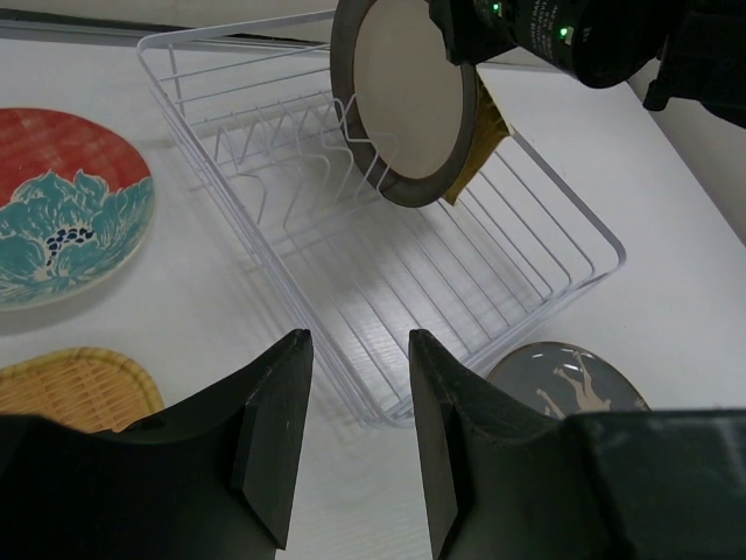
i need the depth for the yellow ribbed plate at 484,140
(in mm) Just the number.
424

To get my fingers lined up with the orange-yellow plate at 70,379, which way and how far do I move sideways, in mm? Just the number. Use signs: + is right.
-226

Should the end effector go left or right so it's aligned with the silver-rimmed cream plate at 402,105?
right

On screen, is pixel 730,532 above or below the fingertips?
below

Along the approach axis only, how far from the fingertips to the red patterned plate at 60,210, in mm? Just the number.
229

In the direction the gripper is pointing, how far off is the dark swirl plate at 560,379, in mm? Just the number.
138

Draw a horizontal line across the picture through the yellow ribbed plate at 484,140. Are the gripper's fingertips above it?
no

